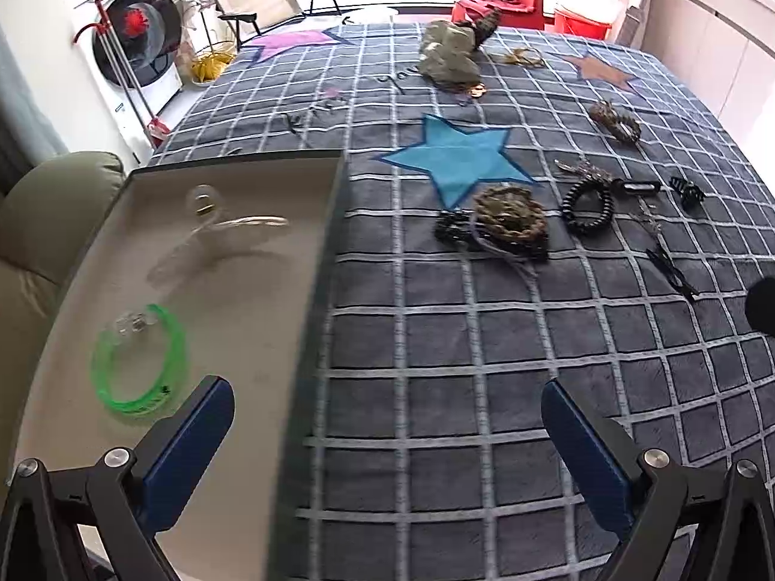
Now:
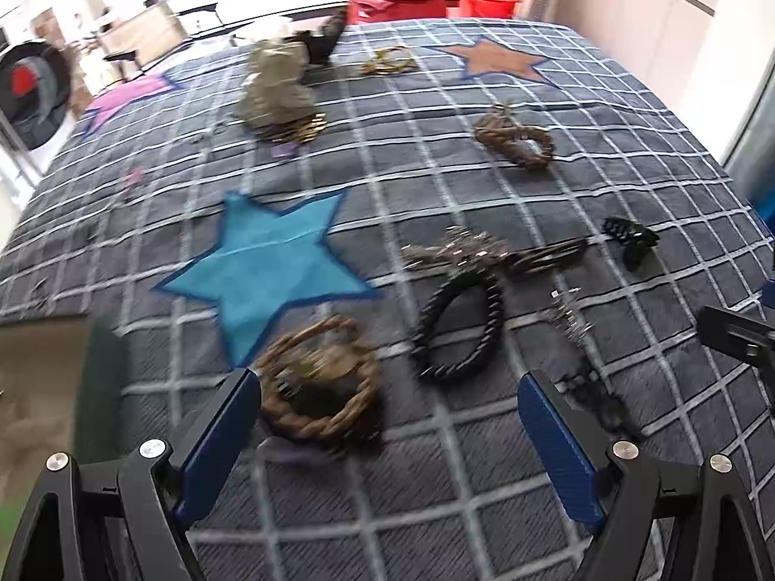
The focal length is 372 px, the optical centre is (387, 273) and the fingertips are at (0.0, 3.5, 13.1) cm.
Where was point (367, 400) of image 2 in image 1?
[541, 229]
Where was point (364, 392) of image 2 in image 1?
[540, 224]
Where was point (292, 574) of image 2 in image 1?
[485, 336]
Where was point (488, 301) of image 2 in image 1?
[603, 198]
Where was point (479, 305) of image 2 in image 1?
[597, 202]
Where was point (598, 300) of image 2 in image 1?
[665, 218]
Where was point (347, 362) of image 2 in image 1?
[526, 210]
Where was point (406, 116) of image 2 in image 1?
[543, 95]
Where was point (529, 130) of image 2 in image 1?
[625, 119]
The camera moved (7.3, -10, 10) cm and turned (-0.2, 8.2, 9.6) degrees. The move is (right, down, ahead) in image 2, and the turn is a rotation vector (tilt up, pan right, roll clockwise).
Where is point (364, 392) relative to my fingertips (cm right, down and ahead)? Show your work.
Match in image 1: (540, 224)
Lens distortion: small
With the camera's turn undone = (540, 224) rotated by (0.2, -8.2, -9.6) degrees = (471, 205)
Disparity in y = 205 − 392 = -187 px
Pixels from centre = 205 − 273 = -68 px
Depth = (focal length × move down − pixels from centre × move ahead) ÷ disparity = (372 × (-10) − (-68) × 10) ÷ (-187) = (-3720 − (-680)) ÷ (-187) = -3040 ÷ (-187) = 16.3 cm
Right of the camera ≈ -1.1 cm
Down from the camera ≈ 5.4 cm
Offset = (right, down, depth) − fingertips = (-1.1, 5.4, 16.3) − (0.0, 3.5, 13.1) = (-1.1, 1.9, 3.2) cm
Would the fingertips close on that exact spot? no
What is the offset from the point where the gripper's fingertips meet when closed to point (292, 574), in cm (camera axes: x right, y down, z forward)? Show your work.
Match in image 1: (485, 336)
Lens distortion: too large to triangulate
Estimated depth ≈ 11.6 cm
Right of the camera ≈ -4.1 cm
Down from the camera ≈ 12.9 cm
Offset = (right, down, depth) − fingertips = (-4.1, 12.9, 11.6) − (0.0, 3.5, 13.1) = (-4.1, 9.4, -1.5) cm
Would the fingertips close on that exact spot? no
